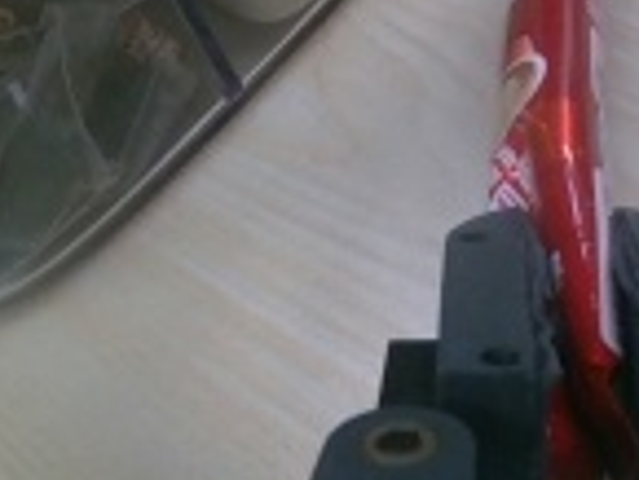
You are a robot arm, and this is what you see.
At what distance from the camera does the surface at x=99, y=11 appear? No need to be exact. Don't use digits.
sixteen centimetres
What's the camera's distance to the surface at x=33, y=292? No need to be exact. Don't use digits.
eighteen centimetres
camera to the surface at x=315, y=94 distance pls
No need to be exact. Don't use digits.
nineteen centimetres
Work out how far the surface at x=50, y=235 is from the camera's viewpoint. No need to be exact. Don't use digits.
seventeen centimetres
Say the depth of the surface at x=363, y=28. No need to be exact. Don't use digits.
nineteen centimetres
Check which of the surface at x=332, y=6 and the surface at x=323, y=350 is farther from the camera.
the surface at x=332, y=6
